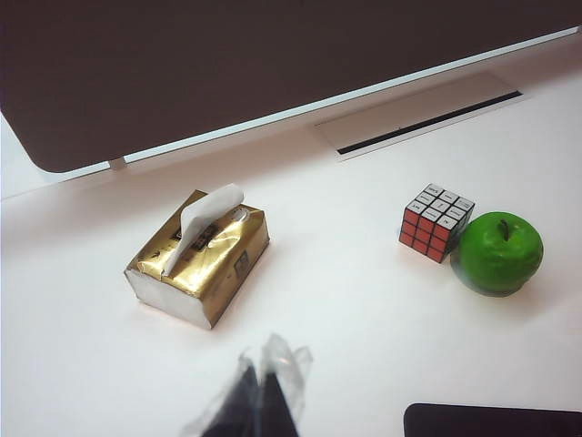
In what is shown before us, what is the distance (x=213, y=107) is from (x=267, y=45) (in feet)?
0.404

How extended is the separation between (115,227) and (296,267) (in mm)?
253

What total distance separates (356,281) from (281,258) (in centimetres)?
9.5

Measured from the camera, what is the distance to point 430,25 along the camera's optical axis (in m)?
0.712

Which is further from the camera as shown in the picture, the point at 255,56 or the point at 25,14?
the point at 255,56

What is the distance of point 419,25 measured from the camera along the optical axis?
27.69 inches

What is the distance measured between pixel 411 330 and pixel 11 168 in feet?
2.096

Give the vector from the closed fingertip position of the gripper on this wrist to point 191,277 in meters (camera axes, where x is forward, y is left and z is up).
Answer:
(0.319, 0.098, -0.020)

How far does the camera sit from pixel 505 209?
1.786 feet

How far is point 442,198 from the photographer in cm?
48.2

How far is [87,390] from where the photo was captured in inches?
15.74

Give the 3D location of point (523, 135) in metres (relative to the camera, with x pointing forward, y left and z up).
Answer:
(0.655, -0.354, 0.133)

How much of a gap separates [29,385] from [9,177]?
0.370 metres

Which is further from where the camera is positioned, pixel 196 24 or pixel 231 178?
pixel 231 178

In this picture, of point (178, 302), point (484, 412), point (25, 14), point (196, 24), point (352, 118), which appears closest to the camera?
point (484, 412)

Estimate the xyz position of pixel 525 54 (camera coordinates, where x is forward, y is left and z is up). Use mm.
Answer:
(847, -462, 337)

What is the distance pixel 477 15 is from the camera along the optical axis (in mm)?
745

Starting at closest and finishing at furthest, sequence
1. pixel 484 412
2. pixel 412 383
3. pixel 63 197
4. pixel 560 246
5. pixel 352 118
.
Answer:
pixel 484 412, pixel 412 383, pixel 560 246, pixel 63 197, pixel 352 118

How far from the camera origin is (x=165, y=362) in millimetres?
416

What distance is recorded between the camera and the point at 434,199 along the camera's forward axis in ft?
1.576

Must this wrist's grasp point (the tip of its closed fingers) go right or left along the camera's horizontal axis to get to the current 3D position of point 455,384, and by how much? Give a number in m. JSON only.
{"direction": "right", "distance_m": 0.155}

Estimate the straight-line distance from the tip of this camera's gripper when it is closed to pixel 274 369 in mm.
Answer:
331

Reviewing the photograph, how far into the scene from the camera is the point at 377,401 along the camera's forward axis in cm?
38.1

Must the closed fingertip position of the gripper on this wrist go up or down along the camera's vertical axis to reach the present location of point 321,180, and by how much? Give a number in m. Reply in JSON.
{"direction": "up", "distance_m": 0.095}

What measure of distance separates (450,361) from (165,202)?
16.23 inches

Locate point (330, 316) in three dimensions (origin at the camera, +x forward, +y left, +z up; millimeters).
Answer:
(444, -34, -104)

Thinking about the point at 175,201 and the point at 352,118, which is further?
the point at 352,118
